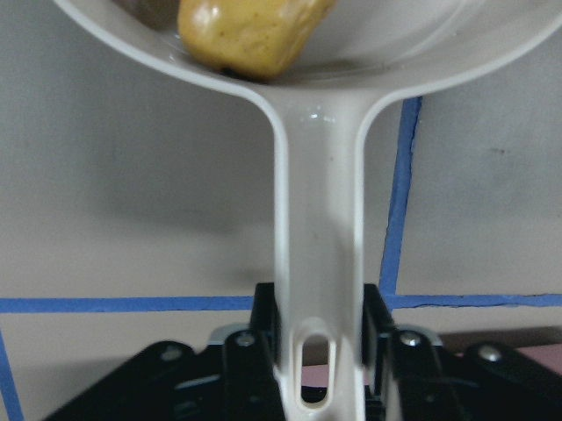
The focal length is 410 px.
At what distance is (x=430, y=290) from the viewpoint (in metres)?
0.231

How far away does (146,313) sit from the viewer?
22.5 centimetres

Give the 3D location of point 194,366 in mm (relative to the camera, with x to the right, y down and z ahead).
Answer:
(-22, 38, 99)

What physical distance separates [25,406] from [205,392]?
20.6cm

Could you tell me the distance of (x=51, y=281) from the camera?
0.711ft

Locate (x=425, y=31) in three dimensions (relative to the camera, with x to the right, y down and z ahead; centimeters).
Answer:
(6.2, -7.9, 17.8)

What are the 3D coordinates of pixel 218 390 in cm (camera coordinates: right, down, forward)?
(-1.6, 4.4, 9.7)

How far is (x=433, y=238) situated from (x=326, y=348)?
0.084 metres

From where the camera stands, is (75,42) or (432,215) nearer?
(75,42)

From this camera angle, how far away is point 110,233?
0.212m

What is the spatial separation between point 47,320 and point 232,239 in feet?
0.367

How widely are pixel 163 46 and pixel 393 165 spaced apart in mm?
123

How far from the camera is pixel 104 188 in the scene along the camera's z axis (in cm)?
20.5

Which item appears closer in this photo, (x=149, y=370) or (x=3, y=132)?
(x=149, y=370)

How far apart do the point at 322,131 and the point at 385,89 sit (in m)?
0.028

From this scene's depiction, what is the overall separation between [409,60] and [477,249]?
0.372 ft

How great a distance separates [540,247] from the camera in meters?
0.229

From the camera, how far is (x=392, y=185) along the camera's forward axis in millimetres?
213

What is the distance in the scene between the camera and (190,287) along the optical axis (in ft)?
0.730

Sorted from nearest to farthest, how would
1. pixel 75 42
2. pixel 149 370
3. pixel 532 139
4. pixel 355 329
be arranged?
pixel 149 370 < pixel 355 329 < pixel 75 42 < pixel 532 139

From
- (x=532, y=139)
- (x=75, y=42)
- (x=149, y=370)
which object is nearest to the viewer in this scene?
(x=149, y=370)

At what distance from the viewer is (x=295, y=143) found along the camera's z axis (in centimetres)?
13.9

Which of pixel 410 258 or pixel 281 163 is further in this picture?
pixel 410 258
